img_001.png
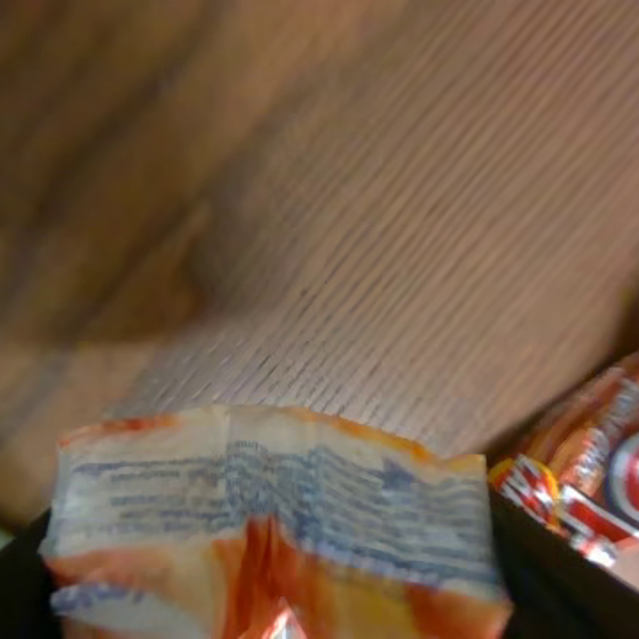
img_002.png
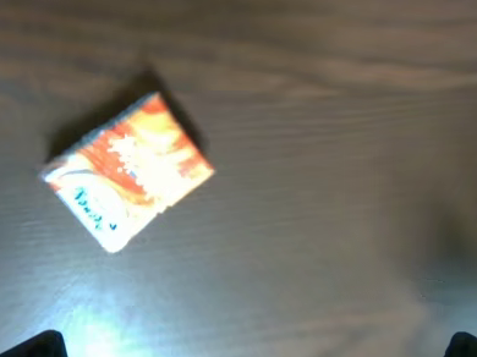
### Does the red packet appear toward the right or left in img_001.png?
Right.

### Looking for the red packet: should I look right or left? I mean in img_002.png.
Left.

